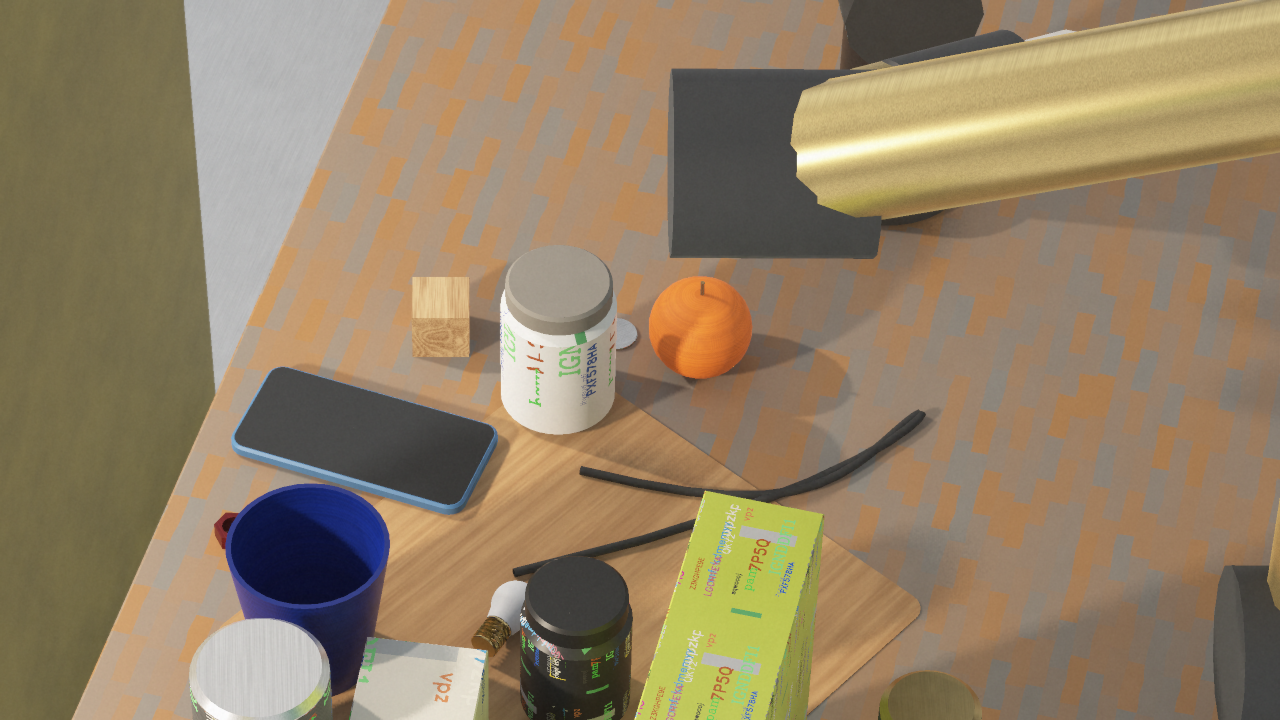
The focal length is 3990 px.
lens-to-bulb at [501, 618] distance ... 2.23 metres.
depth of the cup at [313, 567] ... 2.24 metres.
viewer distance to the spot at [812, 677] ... 2.24 metres.
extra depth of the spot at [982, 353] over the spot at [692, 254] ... 0.44 metres.
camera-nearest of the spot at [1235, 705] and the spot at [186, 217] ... The spot at [1235, 705].
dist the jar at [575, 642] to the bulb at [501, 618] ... 0.10 metres.
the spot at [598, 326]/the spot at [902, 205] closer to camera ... The spot at [902, 205].
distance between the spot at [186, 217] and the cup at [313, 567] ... 0.95 metres.
